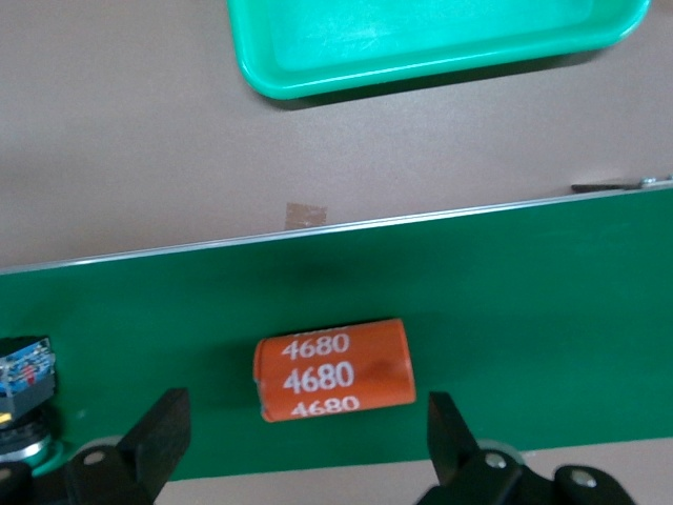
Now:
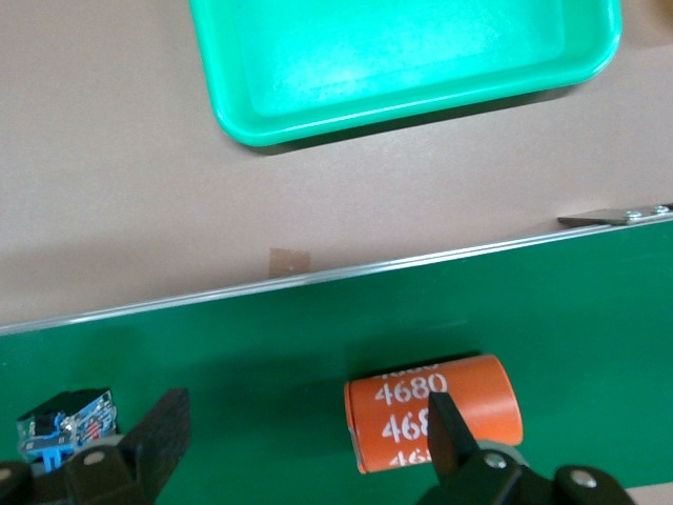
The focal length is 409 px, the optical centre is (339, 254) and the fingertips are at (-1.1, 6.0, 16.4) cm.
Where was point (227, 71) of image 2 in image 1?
[253, 22]
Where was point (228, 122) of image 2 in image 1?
[252, 74]
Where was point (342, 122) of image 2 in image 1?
[363, 78]
